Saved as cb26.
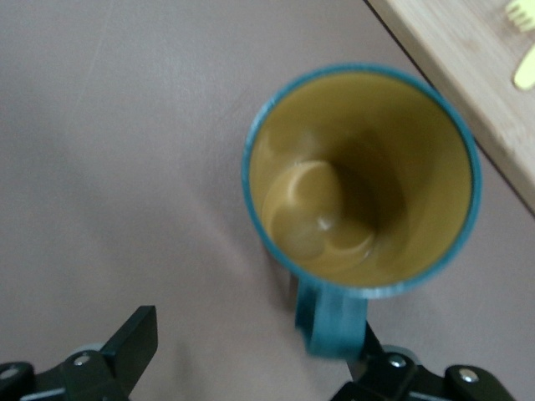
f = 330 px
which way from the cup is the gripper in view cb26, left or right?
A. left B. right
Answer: A.
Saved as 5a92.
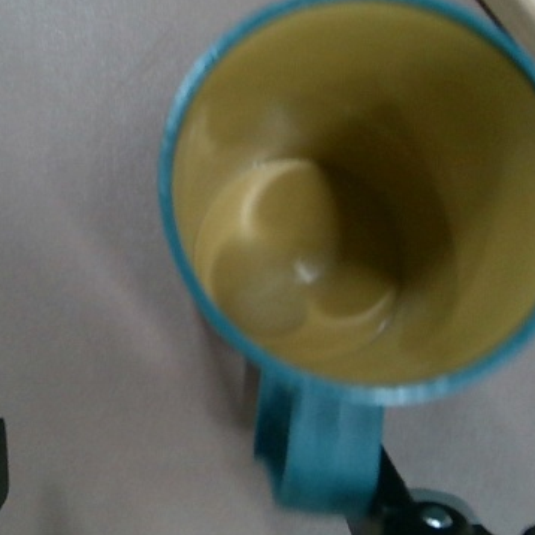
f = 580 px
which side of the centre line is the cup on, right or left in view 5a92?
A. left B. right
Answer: B.
